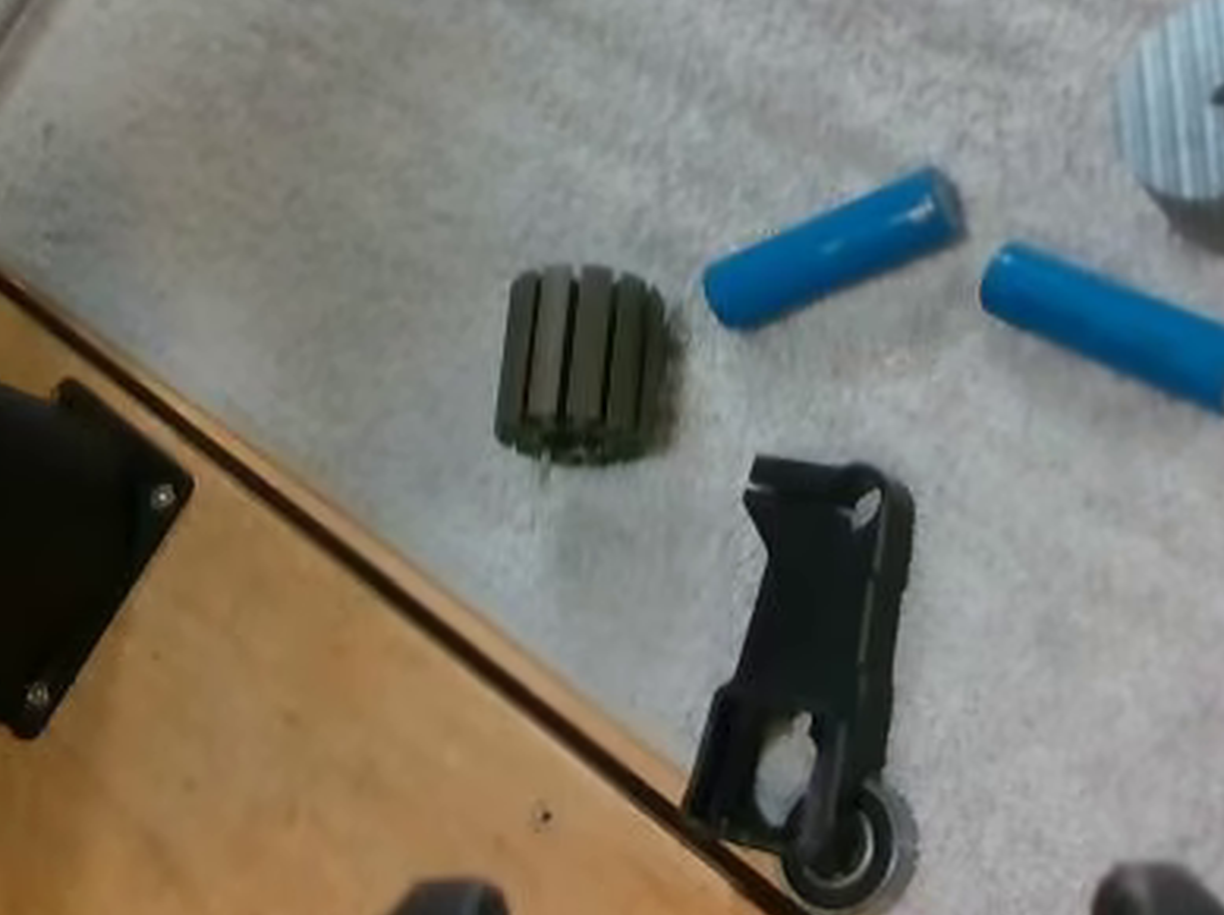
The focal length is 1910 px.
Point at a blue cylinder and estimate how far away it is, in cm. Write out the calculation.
Position in the image: (907, 218)
Edge pixels: (709, 307), (959, 195)
Span in the image = √((959 − 709)² + (307 − 195)²) = 274 px
True span ≈ 6.8 cm
Depth = focal length × true span ÷ span in the image = 1910 × 6.8 ÷ 274 = 47.4 cm
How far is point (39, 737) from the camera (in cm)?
58.1
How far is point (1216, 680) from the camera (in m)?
0.40
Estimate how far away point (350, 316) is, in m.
0.57
